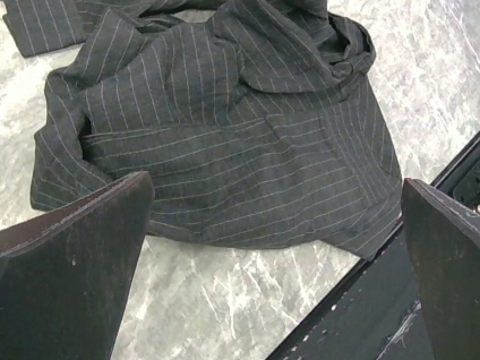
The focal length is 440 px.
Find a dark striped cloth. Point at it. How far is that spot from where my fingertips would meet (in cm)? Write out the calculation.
Where the fingertips would meet: at (276, 185), depth ≈ 14.9 cm
Dark striped cloth: at (246, 110), depth ≈ 41.2 cm
Forward = object depth - fingertip depth = 41.2 - 14.9 = 26.3 cm
Right of the fingertips ≈ -3.8 cm
Down from the fingertips ≈ -3.9 cm
Straight-line distance = √(forward² + right² + down²) = √(26.3² + (-3.8)² + (-3.9)²) = 26.9 cm
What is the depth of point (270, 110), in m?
0.419
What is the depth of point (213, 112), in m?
0.394
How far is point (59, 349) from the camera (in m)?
0.092
